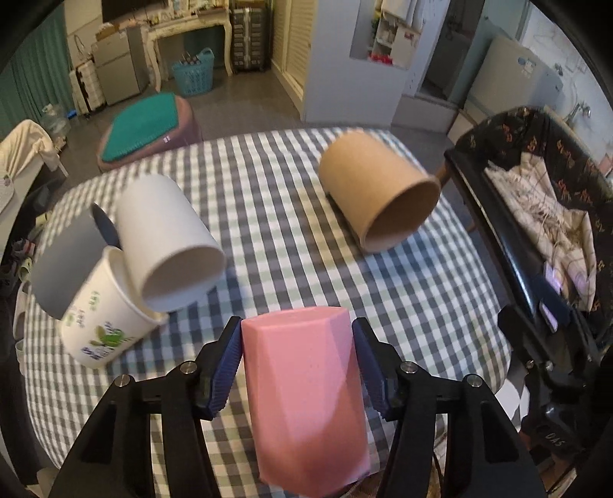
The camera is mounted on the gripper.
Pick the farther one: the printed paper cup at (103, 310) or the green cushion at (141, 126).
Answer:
the green cushion
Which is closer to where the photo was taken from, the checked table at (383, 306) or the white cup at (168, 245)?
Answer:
the white cup
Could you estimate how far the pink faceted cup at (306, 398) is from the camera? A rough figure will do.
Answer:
roughly 82 mm
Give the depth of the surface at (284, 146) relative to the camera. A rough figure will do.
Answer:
roughly 277 mm
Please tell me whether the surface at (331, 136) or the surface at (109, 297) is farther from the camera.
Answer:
the surface at (331, 136)
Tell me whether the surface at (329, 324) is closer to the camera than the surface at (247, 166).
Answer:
yes
